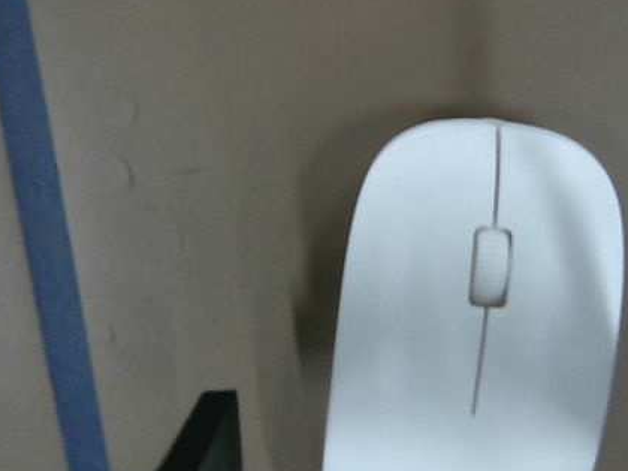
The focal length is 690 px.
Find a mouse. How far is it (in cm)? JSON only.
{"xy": [483, 277], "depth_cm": 13.7}
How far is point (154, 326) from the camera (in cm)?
15.9
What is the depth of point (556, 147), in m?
0.140
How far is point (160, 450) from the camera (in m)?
0.167
